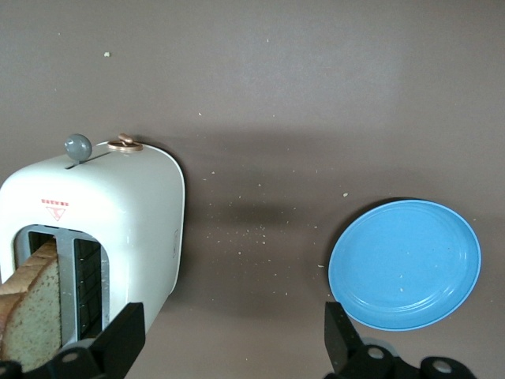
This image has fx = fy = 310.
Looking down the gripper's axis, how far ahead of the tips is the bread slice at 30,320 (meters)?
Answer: 0.084 meters
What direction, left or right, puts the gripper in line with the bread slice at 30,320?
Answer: Left
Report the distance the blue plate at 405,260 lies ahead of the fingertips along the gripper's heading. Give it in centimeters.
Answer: 25.6 centimeters
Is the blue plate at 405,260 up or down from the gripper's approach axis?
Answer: Down
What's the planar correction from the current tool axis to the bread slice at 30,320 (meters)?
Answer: Left by 0.177 meters, down by 0.051 meters
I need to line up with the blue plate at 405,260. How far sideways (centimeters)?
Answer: Right by 22.0 centimeters
